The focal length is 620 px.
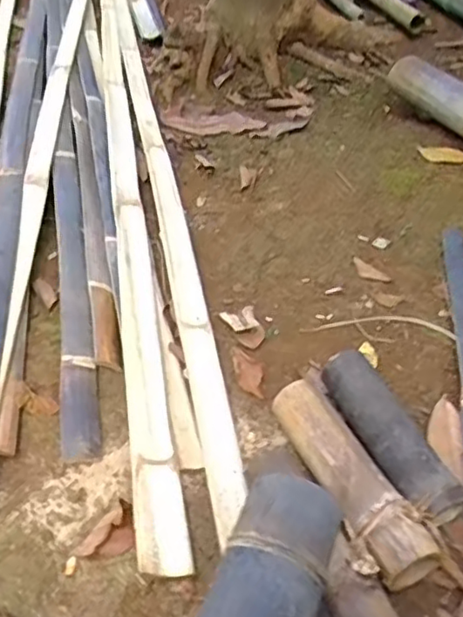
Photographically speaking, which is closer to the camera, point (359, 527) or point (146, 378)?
point (359, 527)

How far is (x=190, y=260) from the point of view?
3.413 ft

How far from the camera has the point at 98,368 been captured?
843mm

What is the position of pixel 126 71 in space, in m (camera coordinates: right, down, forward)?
(-0.268, -0.607, 1.591)

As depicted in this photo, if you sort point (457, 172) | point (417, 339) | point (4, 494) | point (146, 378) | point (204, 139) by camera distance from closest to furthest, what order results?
point (4, 494), point (146, 378), point (417, 339), point (457, 172), point (204, 139)

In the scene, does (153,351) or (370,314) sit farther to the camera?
(370,314)

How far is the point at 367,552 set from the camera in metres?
0.617

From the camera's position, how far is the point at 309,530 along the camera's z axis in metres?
0.497

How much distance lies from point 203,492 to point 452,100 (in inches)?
38.52

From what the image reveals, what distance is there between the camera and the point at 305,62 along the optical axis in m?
1.673

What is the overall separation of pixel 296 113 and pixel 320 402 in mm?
964

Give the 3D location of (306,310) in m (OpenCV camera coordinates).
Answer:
(0.116, 0.003, 0.972)

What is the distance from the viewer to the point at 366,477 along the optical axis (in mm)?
676

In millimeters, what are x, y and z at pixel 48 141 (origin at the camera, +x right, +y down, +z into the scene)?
(-369, -337, 1250)

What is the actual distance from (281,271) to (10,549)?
0.592m

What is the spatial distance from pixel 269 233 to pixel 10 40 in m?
1.092

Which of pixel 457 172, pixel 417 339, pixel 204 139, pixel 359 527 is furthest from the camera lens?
pixel 204 139

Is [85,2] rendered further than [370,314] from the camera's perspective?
Yes

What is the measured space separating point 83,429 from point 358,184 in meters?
0.757

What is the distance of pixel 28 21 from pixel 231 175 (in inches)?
37.47

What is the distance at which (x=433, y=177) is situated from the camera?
1220 millimetres

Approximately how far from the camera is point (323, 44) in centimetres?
176.8

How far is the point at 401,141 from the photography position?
1.341 m
